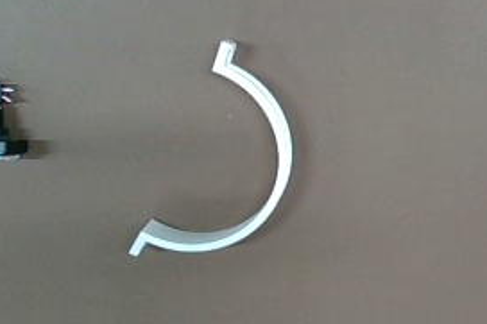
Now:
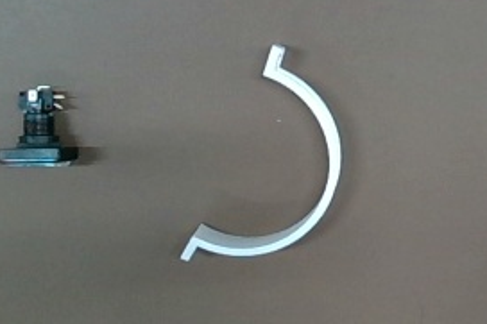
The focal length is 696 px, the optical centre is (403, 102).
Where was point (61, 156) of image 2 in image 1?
[9, 149]
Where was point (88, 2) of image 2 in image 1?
out of view
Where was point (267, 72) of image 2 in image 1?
[217, 68]
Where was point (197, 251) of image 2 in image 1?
[146, 246]
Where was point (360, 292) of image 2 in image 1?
[311, 290]
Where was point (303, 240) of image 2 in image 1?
[253, 236]
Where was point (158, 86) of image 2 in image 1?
[108, 81]
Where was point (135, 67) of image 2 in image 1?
[85, 61]
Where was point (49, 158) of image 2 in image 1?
out of view
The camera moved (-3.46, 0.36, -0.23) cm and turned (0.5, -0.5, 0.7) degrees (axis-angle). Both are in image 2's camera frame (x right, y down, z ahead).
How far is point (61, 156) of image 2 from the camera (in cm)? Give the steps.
Same point in image 1: (9, 149)
Lens distortion: small
Corrected for the turn = (9, 149) rotated by (-0.5, 0.5, -0.7) degrees = (17, 160)
Disparity in x = 17 - 61 = -44 px
Pixels from centre = 17 - 403 = -386 px
Depth = (focal length * move right - pixels from centre * move ahead) / disparity = (696 * (-3.46) - (-386) * (-0.23)) / (-44) = (-2408.16 - 88.78) / (-44) = -2496.94 / (-44) = 56.7 cm
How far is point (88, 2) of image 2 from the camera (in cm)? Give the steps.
Same point in image 1: out of view, so can't triangulate
Depth by eye ≈ 56.2 cm
